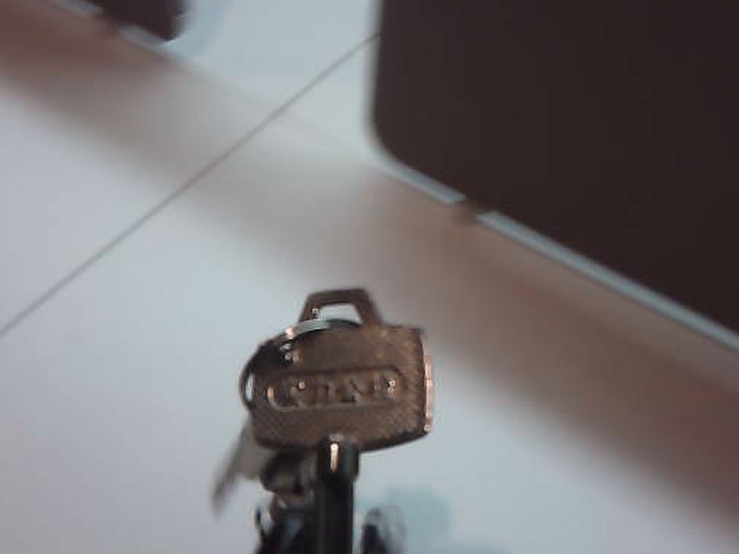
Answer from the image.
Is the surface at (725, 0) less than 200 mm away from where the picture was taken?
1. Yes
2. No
2
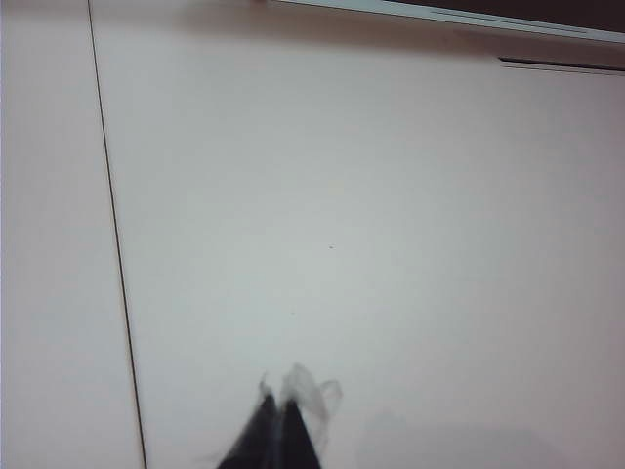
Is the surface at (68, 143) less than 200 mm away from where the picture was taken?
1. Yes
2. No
2
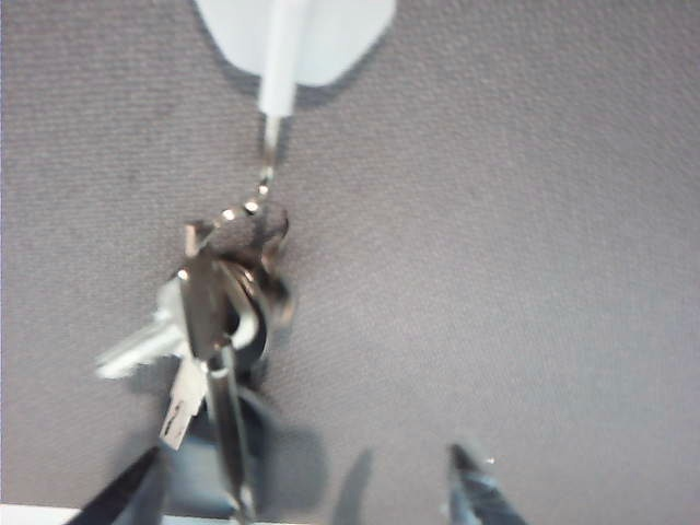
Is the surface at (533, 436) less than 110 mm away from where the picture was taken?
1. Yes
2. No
2
